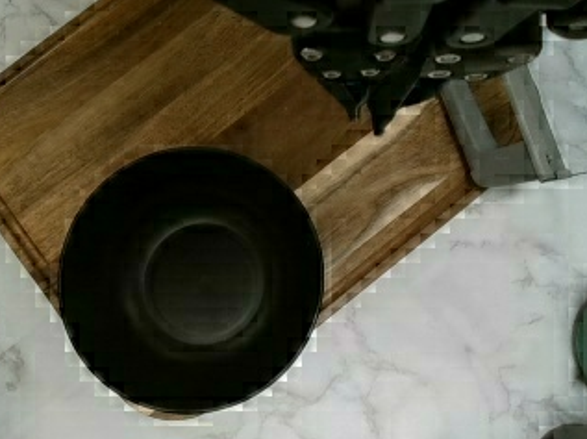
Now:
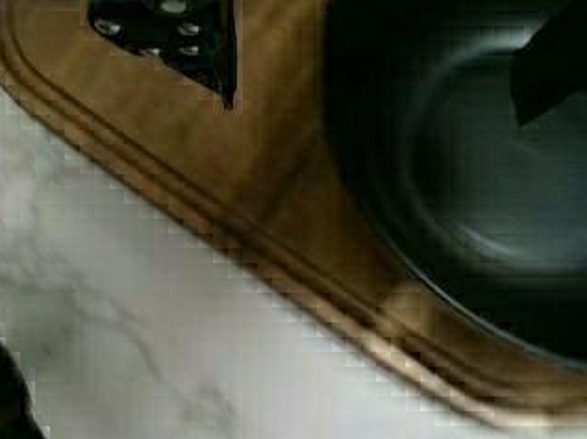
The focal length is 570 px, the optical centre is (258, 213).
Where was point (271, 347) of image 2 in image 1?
[51, 338]
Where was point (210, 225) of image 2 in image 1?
[35, 269]
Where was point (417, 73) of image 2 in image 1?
[159, 223]
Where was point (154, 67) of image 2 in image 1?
[41, 180]
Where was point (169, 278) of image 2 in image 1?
[14, 288]
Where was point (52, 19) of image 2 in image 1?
out of view
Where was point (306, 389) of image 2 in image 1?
[60, 363]
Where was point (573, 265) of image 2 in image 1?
[196, 342]
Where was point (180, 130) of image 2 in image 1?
[38, 215]
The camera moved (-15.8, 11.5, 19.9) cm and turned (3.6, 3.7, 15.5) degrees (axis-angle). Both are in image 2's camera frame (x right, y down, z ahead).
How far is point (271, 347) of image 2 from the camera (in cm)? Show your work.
Match in image 1: (51, 338)
Lens distortion: small
With the camera's turn undone = (51, 338) rotated by (-3.6, -3.7, -15.5) degrees = (52, 438)
Disparity in x = 52 - 271 = -219 px
Pixels from centre = 52 - 258 = -206 px
Depth = (focal length * move right - pixels from centre * move ahead) / disparity = (570 * (-15.8) - (-206) * 19.9) / (-219) = (-9006 - (-4099.4)) / (-219) = -4906.6 / (-219) = 22.4 cm
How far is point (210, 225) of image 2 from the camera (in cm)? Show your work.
Match in image 1: (35, 269)
Lens distortion: small
With the camera's turn undone = (35, 269) rotated by (-3.6, -3.7, -15.5) degrees = (18, 372)
Disparity in x = 18 - 210 = -192 px
Pixels from centre = 18 - 258 = -240 px
Depth = (focal length * move right - pixels from centre * move ahead) / disparity = (570 * (-15.8) - (-240) * 19.9) / (-192) = (-9006 - (-4776)) / (-192) = -4230 / (-192) = 22.0 cm
